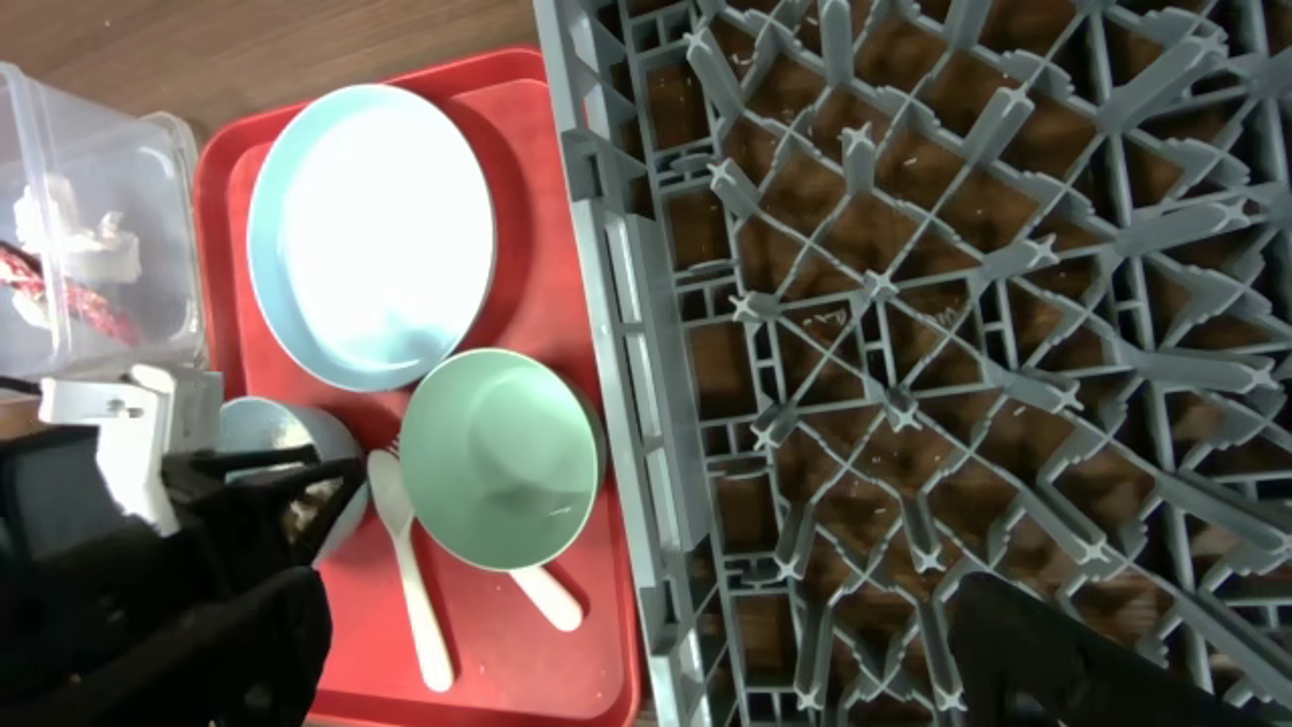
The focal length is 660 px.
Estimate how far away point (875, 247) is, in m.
0.320
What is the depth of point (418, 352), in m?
0.408
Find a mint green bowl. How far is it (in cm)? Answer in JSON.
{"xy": [499, 437], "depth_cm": 39.4}
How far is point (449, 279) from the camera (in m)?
0.398
